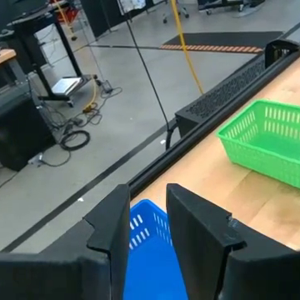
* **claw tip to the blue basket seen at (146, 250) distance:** 10.4 inches.
